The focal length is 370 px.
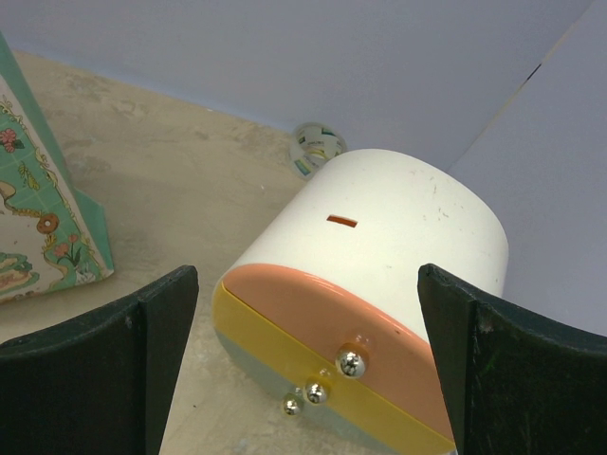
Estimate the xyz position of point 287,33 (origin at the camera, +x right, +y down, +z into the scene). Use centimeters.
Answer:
(-3.3, -29.7, 55.2)

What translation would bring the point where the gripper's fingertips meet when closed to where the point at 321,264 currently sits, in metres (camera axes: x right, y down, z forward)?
(0.009, 0.005, 0.089)

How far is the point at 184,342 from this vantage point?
0.444ft

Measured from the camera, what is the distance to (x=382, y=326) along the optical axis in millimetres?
223

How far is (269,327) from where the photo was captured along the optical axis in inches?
11.41

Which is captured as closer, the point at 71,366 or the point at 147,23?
the point at 71,366

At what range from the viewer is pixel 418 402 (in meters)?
0.254

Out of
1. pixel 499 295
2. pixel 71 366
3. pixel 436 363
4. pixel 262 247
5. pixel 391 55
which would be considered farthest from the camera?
pixel 391 55

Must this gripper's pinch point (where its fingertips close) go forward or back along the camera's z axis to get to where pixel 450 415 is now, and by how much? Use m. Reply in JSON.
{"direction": "back", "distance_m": 0.032}

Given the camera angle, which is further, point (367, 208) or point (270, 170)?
point (270, 170)

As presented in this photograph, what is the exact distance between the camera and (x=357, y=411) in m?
0.313

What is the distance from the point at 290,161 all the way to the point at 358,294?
1.448ft

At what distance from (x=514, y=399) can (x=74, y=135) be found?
2.054 feet

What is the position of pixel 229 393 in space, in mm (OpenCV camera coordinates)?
(-89, 178, 408)

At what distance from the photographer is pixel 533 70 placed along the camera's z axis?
551 millimetres

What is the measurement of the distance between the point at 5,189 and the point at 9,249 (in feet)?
0.220

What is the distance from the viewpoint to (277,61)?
1.930 ft

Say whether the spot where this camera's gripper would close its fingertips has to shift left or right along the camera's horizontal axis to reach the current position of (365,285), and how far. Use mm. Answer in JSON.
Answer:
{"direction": "right", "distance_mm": 35}

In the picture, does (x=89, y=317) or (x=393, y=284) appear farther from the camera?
(x=393, y=284)

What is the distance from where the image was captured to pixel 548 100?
502 mm

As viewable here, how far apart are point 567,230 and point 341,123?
0.392 metres

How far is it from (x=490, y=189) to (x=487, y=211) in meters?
0.289

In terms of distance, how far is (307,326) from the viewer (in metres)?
0.262

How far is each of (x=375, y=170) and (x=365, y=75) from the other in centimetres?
33.7

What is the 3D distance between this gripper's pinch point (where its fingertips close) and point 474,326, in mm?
69

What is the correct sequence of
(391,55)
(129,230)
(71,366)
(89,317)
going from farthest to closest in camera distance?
(391,55) → (129,230) → (89,317) → (71,366)

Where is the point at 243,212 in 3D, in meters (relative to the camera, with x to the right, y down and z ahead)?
(-0.098, -0.029, 0.549)
